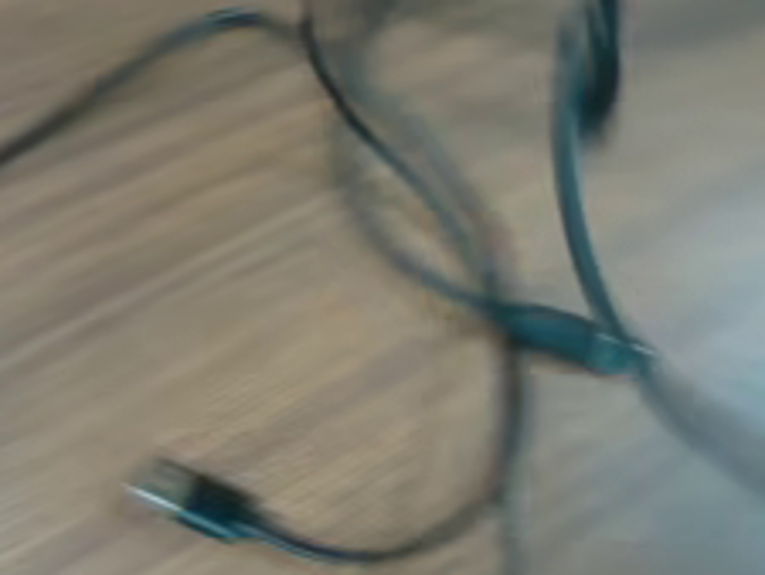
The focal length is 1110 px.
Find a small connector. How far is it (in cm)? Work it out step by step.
Pixel: (178, 488)
Edges: (144, 472), (253, 527)
Span in the image = √((253 - 144)² + (527 - 472)²) = 122 px
True span ≈ 3.3 cm
Distance = focal length · true span / span in the image = 1110 · 3.3 / 122 = 30.0 cm
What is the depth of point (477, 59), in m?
0.370
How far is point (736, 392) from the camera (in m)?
0.359
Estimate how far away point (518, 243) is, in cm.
35.2
